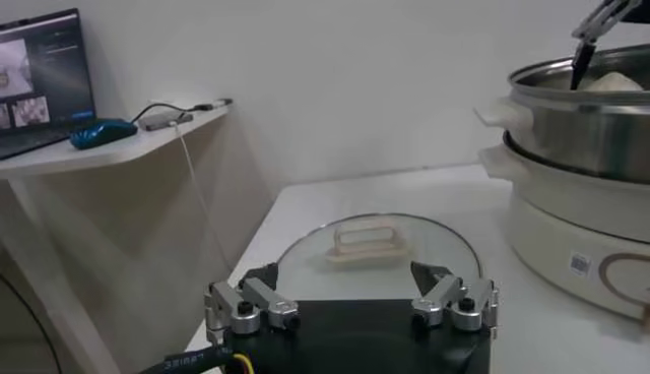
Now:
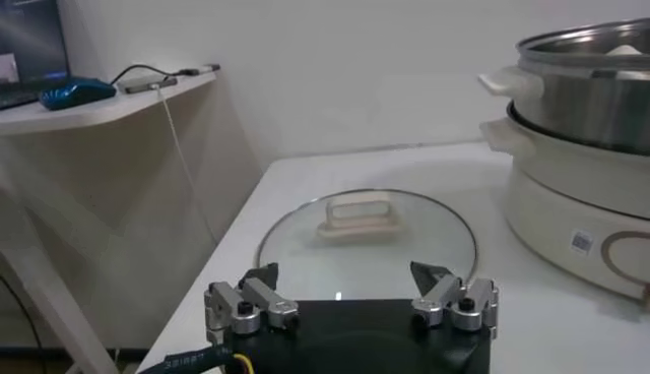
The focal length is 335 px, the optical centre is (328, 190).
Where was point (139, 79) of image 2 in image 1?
[158, 116]
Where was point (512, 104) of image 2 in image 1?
[507, 132]
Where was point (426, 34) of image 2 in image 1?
[426, 63]
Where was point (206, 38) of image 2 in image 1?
[219, 74]
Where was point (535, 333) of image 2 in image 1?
[539, 355]
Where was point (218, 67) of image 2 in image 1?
[231, 101]
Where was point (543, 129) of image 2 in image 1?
[537, 157]
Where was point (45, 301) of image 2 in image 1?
[66, 328]
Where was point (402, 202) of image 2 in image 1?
[408, 226]
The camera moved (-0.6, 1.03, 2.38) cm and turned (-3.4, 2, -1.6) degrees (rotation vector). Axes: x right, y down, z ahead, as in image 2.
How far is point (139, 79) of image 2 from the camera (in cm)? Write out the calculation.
Match in image 1: (158, 116)
Lens distortion: small
With the camera's turn undone = (158, 116) rotated by (3.4, -2, 1.6) degrees = (143, 88)
Shift in y = 88 − 79 = 9 px, too small to triangulate
Depth ≈ 56.6 cm
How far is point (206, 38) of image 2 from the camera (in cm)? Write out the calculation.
Match in image 1: (219, 74)
Lens distortion: small
With the camera's turn undone = (219, 74) rotated by (3.4, -2, 1.6) degrees = (207, 46)
Shift in y = 46 − 38 = 8 px, too small to triangulate
Depth ≈ 68.6 cm
